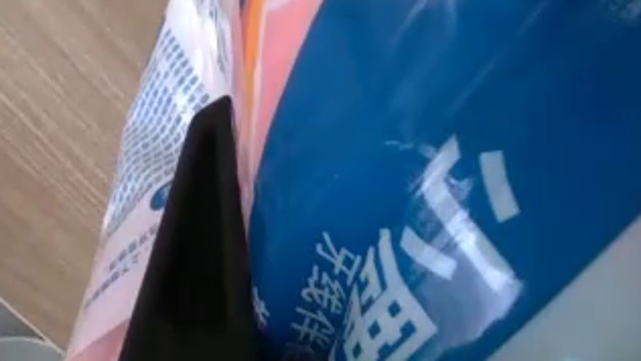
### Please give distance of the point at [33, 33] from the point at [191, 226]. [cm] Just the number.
29.6

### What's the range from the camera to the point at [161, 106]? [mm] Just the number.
135

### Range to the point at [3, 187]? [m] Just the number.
0.325

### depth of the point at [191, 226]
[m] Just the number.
0.085

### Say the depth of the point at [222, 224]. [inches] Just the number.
3.4

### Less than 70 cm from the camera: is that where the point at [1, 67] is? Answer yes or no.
yes

